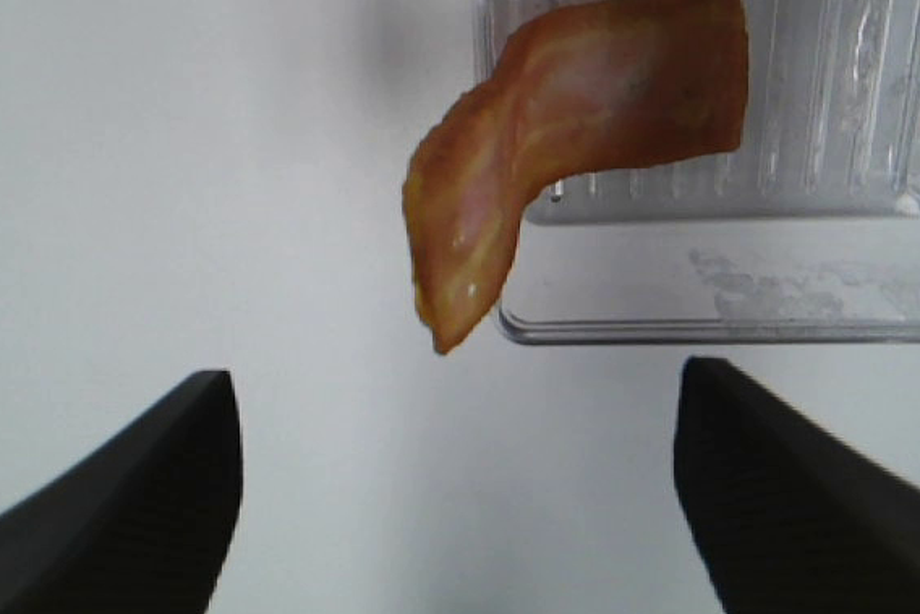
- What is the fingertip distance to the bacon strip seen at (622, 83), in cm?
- Around 11.0 cm, I'd say.
